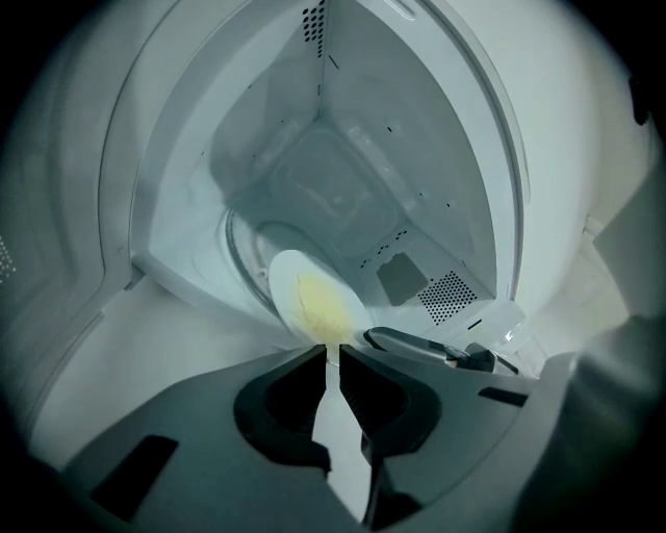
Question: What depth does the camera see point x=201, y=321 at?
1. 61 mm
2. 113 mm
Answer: 2.

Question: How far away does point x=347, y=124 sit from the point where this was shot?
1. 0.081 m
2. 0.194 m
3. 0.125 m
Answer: 2.

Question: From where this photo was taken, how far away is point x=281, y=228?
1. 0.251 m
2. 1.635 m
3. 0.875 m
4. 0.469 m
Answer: 1.

